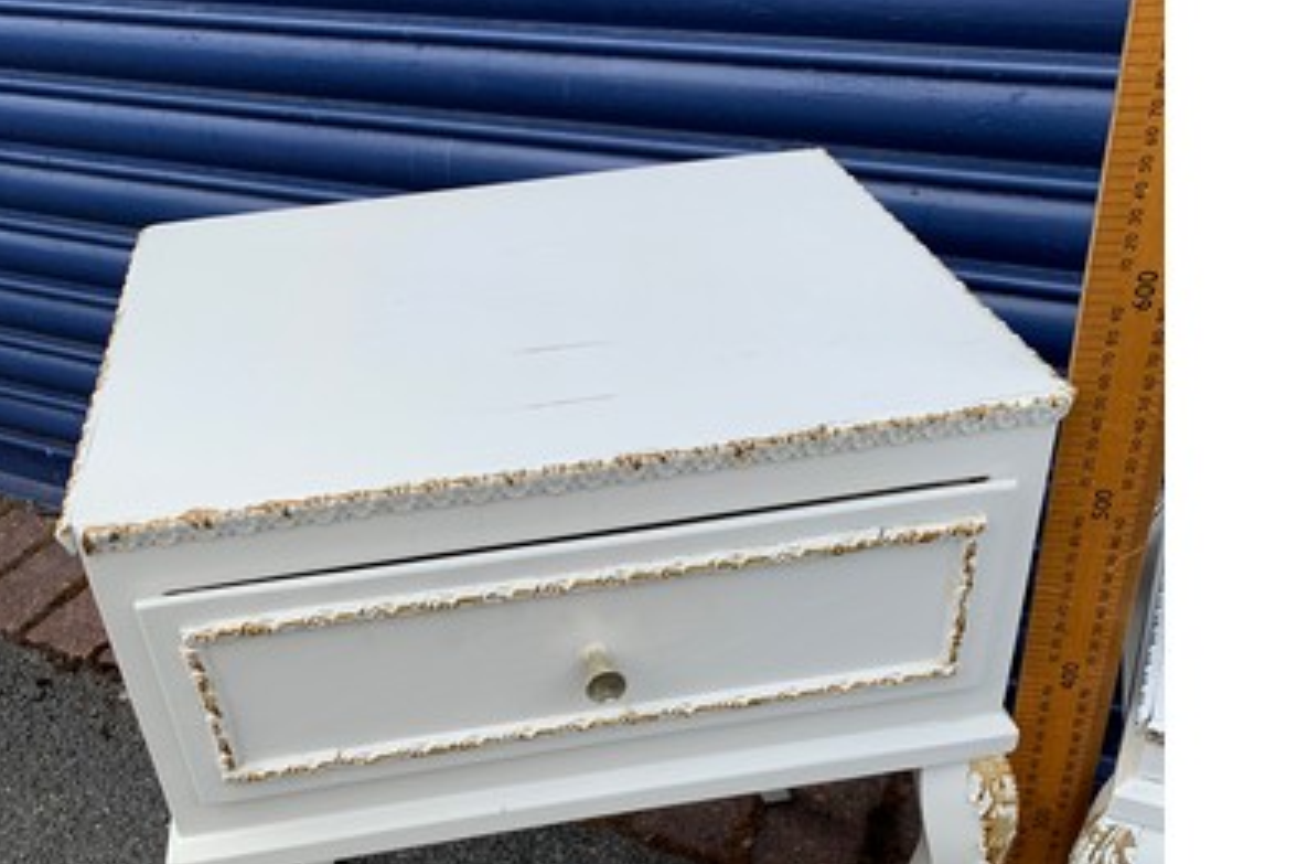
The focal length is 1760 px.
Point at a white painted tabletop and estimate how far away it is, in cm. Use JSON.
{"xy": [524, 339], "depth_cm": 89.3}
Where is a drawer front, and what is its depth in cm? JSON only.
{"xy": [564, 637], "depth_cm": 85.4}
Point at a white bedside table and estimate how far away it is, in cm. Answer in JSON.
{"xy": [557, 541], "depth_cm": 82.6}
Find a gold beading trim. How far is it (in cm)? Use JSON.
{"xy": [574, 471], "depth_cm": 80.1}
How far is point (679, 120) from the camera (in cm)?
130.3
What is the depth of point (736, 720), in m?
0.908
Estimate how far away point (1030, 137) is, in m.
1.186
